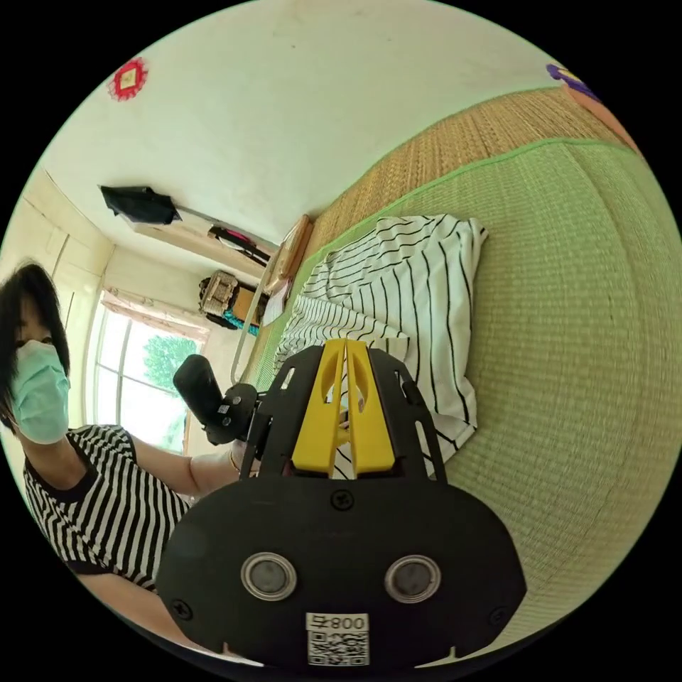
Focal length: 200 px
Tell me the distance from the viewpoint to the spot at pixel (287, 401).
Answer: It's 78 millimeters away.
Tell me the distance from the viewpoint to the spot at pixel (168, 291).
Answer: It's 2124 millimeters away.
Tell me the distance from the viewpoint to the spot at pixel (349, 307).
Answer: It's 334 millimeters away.
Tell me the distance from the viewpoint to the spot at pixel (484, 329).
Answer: It's 149 millimeters away.
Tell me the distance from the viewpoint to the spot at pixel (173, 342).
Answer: It's 2382 millimeters away.
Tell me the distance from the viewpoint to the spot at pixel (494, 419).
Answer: It's 123 millimeters away.
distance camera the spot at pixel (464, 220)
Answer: Its depth is about 185 millimeters.
